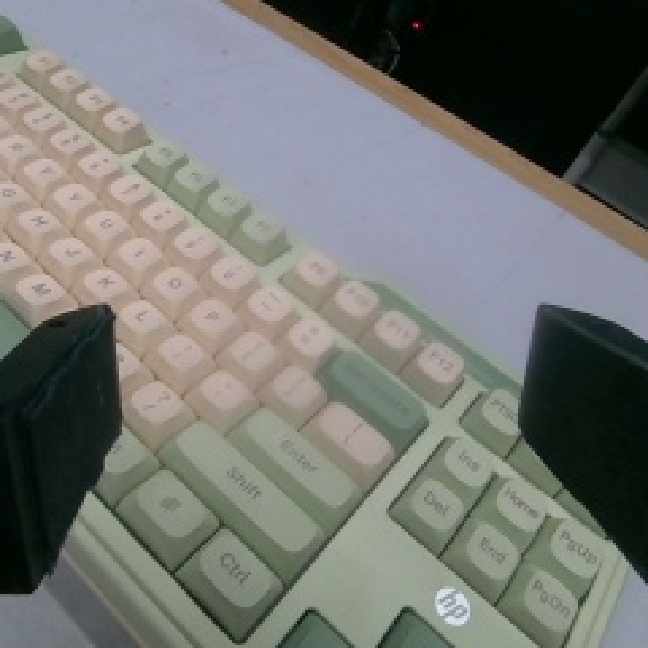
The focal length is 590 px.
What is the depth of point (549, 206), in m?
0.397
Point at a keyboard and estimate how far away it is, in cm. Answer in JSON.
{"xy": [328, 506], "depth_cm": 16.3}
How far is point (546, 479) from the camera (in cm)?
18.9
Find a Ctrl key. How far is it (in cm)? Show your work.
Location: (225, 573)
Opposite edges: (201, 553), (262, 614)
Size in the image = √((262 − 201)² + (614 − 553)²) = 86 px
Physical size ≈ 2.1 cm
Depth = focal length × physical size / size in the image = 590 × 2.1 / 86 = 14.4 cm
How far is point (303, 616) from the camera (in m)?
0.149
